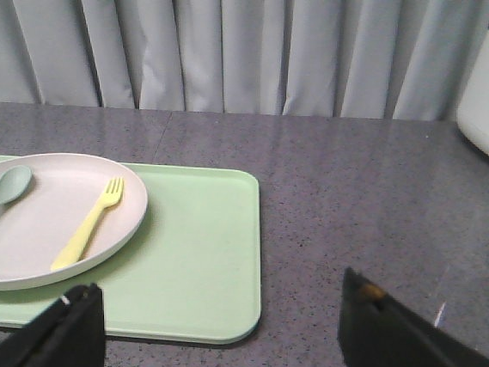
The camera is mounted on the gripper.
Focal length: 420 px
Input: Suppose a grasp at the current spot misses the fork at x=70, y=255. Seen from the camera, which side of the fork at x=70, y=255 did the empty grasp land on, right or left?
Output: right
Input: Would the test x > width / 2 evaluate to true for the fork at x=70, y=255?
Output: no
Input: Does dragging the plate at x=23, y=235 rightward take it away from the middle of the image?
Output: no
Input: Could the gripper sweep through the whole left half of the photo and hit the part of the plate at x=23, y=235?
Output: yes
